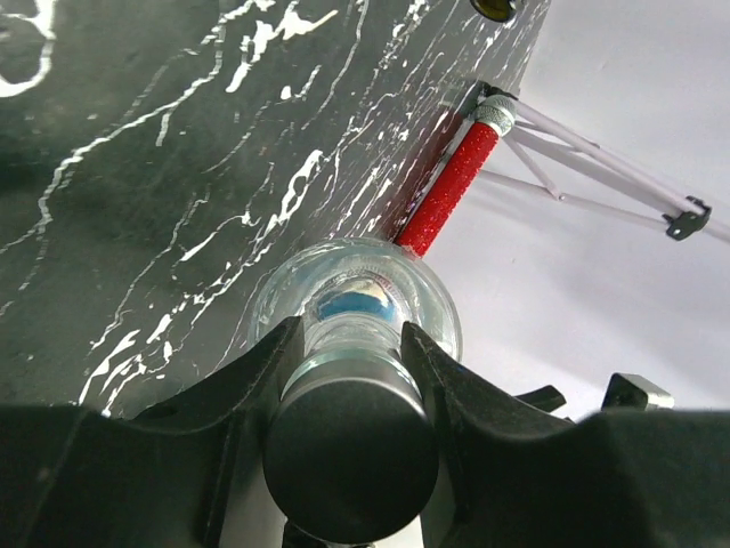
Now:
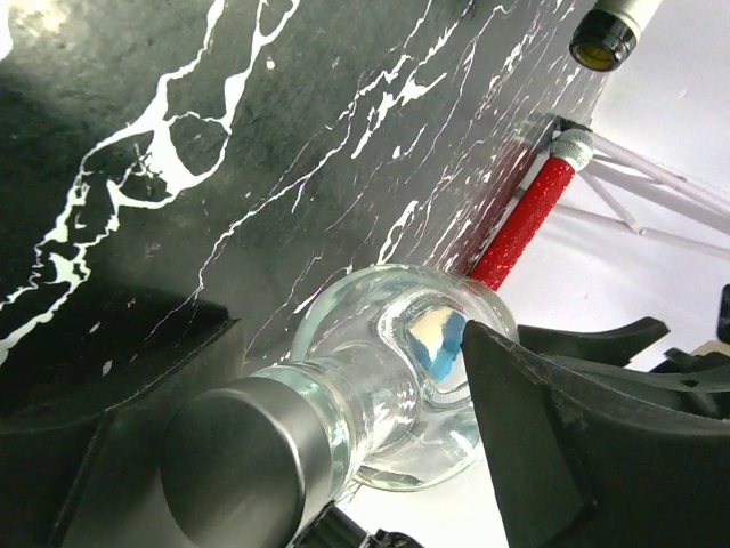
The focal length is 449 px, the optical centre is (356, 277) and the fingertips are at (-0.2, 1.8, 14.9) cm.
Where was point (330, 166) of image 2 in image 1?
[200, 97]
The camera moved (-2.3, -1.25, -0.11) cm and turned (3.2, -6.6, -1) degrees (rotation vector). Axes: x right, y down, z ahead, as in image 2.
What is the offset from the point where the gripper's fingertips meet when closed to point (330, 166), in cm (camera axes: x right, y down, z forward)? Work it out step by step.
Match in image 1: (200, 97)
Lens distortion: small
With the camera's turn undone = (200, 97) rotated by (-3.2, 6.6, 1) degrees = (261, 129)
Parallax in x = 261 − 330 = -69 px
Pixels from centre = 261 − 356 = -95 px
Depth = (focal length × move right − pixels from centre × move ahead) / parallax = (449 × (-2.3) − (-95) × (-0.11)) / (-69) = (-1032.7 − 10.45) / (-69) = -1043.15 / (-69) = 15.1 cm
Right of the camera = (x − centre x) × depth / focal length = (330 − 356) × 15.1 / 449 = -0.9 cm
Down from the camera = (y − centre y) × depth / focal length = (166 − 277) × 15.1 / 449 = -3.7 cm
From the fingertips = (right, down, depth) − fingertips = (-0.9, -3.7, 15.1) − (-0.2, 1.8, 14.9) = (-0.7, -5.5, 0.2) cm
Would closing now pinch that exact spot? no
